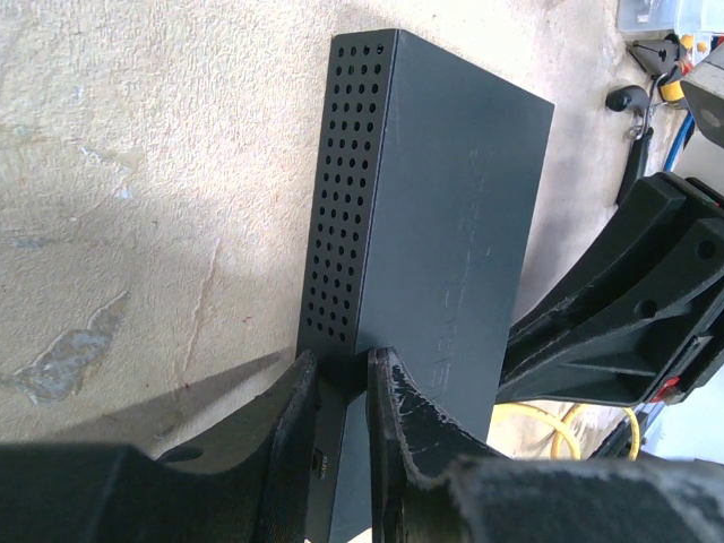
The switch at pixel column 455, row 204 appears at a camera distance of 15.9 centimetres.
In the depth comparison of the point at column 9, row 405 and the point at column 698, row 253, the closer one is the point at column 9, row 405.
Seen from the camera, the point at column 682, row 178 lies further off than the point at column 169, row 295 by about 10.3 centimetres.
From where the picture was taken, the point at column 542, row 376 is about 22.6 centimetres away.
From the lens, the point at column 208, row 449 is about 7.4 centimetres away.
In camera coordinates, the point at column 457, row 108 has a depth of 14.9 centimetres.
